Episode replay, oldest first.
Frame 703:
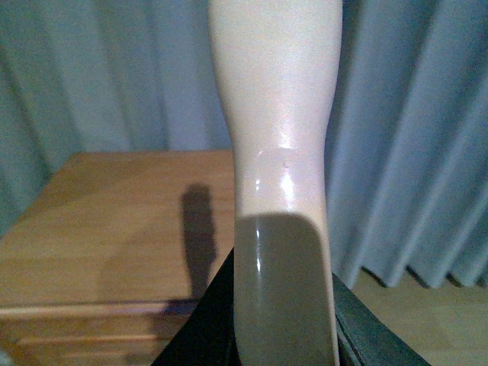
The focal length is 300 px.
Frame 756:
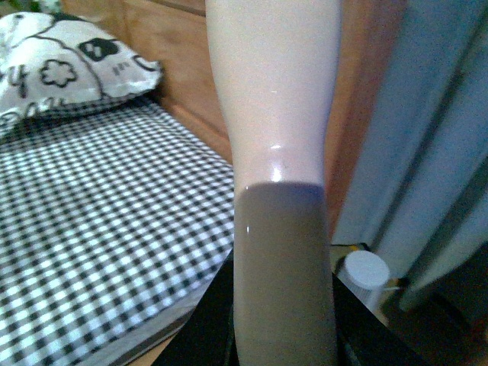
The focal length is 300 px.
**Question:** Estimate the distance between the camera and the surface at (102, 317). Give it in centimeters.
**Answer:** 38.0

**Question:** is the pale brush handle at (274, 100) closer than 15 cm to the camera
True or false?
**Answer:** true

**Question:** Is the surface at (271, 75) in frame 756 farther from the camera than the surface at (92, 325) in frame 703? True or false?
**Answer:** false

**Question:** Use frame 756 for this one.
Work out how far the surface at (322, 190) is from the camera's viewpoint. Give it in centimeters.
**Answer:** 7.9

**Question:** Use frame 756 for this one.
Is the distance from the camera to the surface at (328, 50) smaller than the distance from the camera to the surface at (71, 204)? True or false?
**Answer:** true

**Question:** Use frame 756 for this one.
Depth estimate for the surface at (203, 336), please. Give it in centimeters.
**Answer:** 6.2

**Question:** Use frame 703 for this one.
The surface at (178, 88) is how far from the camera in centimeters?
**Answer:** 64.3

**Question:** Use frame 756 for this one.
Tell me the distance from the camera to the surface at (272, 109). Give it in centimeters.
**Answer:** 8.2

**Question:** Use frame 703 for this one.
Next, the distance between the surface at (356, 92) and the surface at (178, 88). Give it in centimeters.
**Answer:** 36.1

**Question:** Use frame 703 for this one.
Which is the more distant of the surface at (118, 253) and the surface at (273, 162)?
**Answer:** surface at (118, 253)

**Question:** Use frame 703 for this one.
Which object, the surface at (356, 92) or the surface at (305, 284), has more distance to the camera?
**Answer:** surface at (356, 92)

